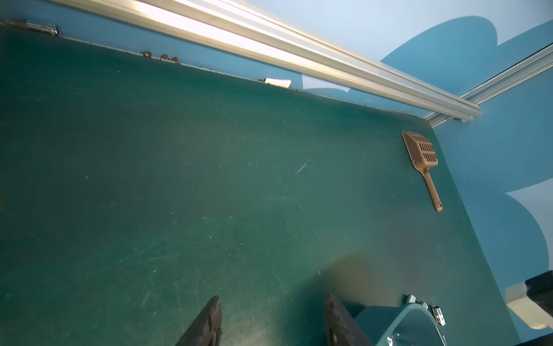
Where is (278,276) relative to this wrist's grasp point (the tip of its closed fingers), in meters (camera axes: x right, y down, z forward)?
(0.005, 0.050, 0.119)

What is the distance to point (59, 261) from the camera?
0.140 metres

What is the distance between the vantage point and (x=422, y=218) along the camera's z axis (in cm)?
39.3

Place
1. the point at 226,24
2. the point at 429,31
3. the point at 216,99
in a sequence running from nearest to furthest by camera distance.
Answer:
the point at 226,24 < the point at 216,99 < the point at 429,31

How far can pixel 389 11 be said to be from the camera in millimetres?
264

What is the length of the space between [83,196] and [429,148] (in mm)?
611

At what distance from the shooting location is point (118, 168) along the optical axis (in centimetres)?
17.4

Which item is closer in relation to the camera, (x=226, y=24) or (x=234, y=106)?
(x=226, y=24)

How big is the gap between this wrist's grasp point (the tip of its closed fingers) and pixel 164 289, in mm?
121

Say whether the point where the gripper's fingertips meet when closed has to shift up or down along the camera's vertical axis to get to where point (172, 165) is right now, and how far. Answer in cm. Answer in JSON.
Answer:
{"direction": "up", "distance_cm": 6.3}

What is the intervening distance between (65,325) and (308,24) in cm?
36.0

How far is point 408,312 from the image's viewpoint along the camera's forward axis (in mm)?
220

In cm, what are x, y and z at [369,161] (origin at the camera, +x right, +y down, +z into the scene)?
(17.9, -3.2, 36.3)

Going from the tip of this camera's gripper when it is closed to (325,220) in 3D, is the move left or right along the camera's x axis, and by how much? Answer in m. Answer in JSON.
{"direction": "right", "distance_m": 0.071}

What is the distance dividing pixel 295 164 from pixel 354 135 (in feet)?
0.526

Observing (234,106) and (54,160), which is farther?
(234,106)

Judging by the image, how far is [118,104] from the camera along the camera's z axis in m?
0.190

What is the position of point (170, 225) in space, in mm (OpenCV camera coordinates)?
(-96, 40, 180)

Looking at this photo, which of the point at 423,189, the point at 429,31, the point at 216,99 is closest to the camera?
the point at 216,99

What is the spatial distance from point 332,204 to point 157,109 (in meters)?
0.248

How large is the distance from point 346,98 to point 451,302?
16.45 inches

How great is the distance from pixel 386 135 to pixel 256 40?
337mm

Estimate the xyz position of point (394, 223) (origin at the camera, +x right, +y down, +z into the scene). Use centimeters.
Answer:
(21.4, 7.4, 34.4)

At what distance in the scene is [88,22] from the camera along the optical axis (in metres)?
0.188

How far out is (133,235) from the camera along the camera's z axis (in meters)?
0.165

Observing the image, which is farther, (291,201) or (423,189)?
(423,189)

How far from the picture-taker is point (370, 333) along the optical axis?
201 mm
